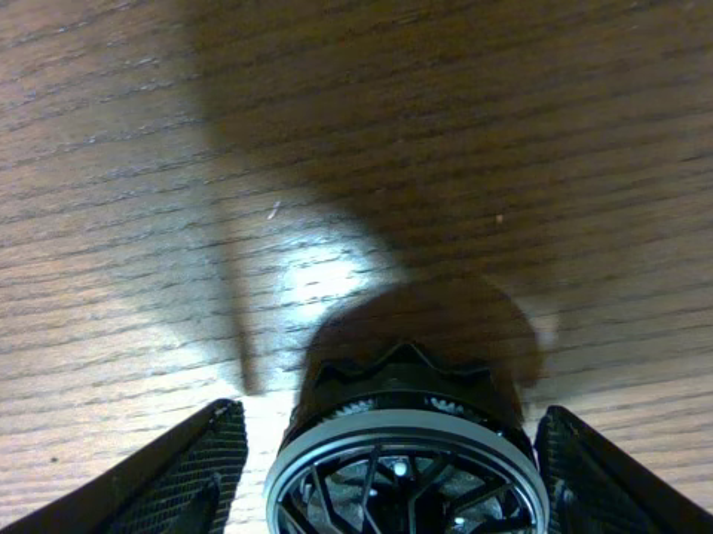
How much distance lies between pixel 329,356 and pixel 210,386, point to point? In mm, please.
28 millimeters
Please tell me the depth of pixel 611,304 as seen from the camera. In mm, please.
87 millimeters
Let me know the depth of pixel 412,402. In mm, please.
81 millimeters
i need the depth for pixel 459,67
In mm, please.
71 millimeters
What is the depth value of pixel 482,227? In mm, please.
82 millimeters
What is the distance between pixel 482,227 and pixel 459,67, measured point to point? In mm, please.
26 millimeters
